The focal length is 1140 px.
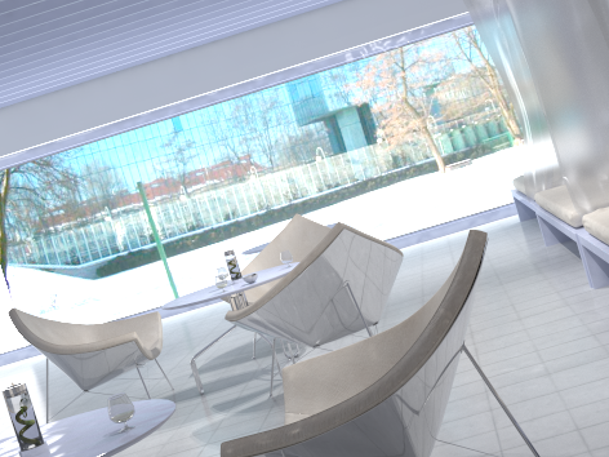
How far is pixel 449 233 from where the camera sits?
11129mm

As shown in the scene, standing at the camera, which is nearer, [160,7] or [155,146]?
[160,7]

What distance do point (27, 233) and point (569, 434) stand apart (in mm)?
10492

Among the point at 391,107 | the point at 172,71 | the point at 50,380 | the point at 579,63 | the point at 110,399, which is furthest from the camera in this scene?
the point at 391,107

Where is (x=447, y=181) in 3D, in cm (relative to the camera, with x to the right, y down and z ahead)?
(159, -53, 1272)

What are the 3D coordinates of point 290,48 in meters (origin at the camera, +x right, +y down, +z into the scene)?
(-0.13, -1.73, 11.00)

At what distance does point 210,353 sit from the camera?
312 inches

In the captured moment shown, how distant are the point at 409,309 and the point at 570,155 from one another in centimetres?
169

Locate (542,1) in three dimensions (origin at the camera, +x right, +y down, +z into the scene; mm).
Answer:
(1227, -1167, 5837)

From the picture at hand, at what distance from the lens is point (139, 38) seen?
969 centimetres

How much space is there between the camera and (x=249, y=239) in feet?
42.7

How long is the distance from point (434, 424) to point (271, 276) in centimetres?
324

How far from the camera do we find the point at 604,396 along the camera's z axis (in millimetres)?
3874

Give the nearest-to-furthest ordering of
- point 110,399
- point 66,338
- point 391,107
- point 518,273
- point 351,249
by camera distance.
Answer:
point 110,399 → point 351,249 → point 66,338 → point 518,273 → point 391,107

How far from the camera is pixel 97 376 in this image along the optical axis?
6.26 meters

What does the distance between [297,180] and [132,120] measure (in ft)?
7.51

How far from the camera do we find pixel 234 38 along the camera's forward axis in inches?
435

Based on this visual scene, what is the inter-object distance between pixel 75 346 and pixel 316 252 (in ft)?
5.36

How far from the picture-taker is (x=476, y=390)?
452 cm

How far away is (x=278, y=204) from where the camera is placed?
1293cm

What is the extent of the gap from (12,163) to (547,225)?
5.82 m

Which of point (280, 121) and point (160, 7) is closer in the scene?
point (160, 7)
